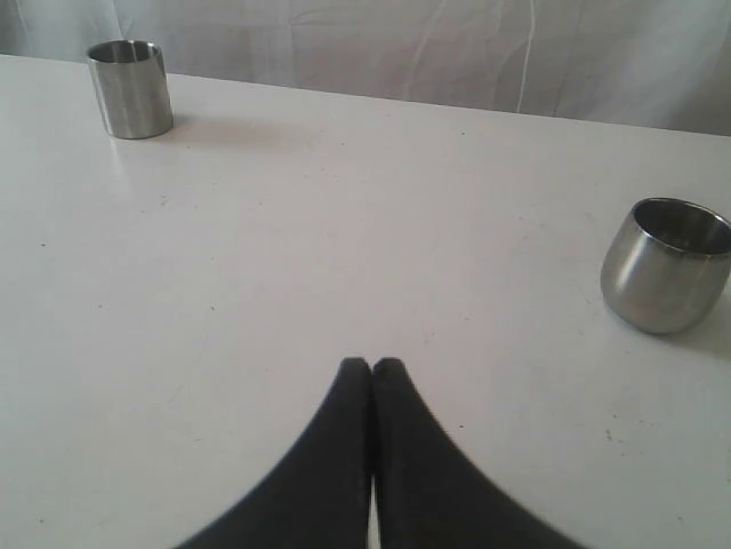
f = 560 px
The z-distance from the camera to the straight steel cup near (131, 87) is 568 millimeters.
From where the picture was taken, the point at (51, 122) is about 624 millimeters away.
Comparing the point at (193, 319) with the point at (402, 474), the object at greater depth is the point at (193, 319).
